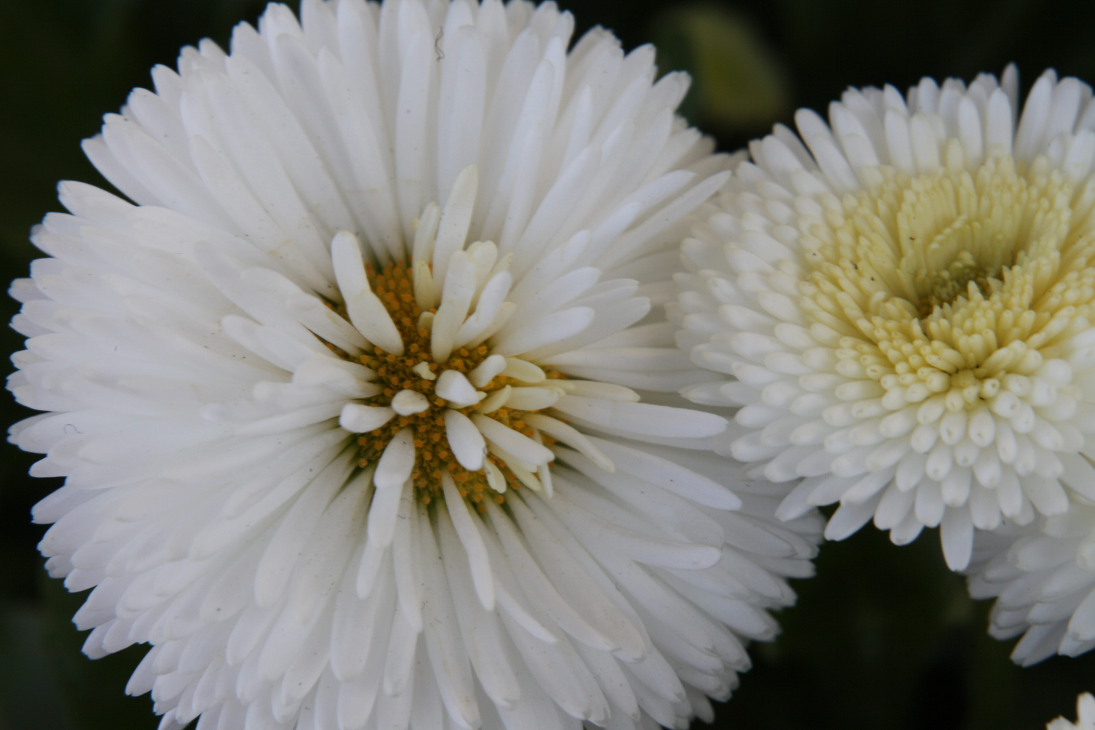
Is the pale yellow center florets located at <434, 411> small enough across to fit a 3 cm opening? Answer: yep
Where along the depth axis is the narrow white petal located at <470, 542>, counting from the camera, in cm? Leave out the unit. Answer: 7.2
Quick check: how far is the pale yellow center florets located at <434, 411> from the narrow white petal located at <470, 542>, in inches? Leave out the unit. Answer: 0.3
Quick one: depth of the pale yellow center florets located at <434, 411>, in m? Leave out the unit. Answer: 0.077
